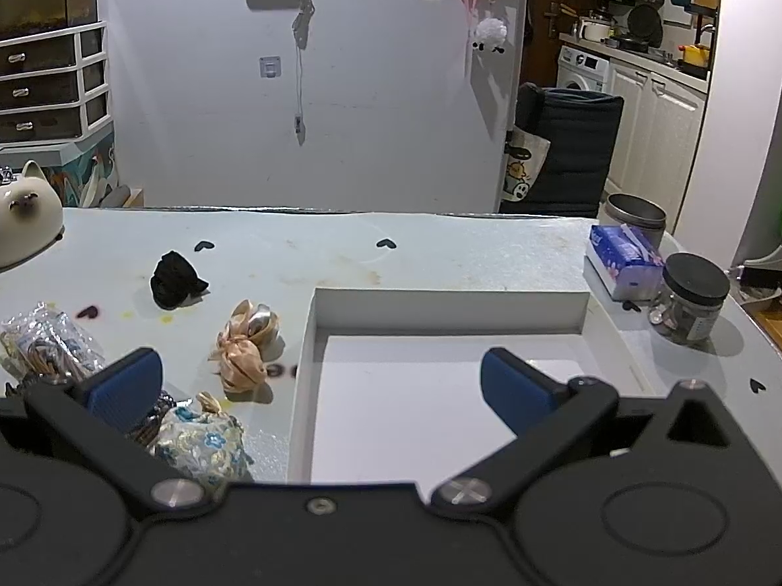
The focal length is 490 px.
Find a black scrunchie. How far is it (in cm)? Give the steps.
Pixel: (177, 278)
Endpoints: (156, 265), (191, 304)
Apparent size = sqrt((191 - 156)^2 + (304 - 265)^2) = 52 px
True size ≈ 6.3 cm
Distance = focal length * true size / apparent size = 490 * 6.3 / 52 = 59.4 cm
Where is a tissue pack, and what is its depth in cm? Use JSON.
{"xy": [625, 262], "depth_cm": 54.4}
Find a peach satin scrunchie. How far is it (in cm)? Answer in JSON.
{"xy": [246, 347], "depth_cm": 45.0}
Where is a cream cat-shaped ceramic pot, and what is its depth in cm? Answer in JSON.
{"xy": [8, 229], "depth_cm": 59.2}
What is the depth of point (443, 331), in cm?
51.9
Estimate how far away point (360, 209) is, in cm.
143.6
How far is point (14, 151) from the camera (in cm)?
106.5
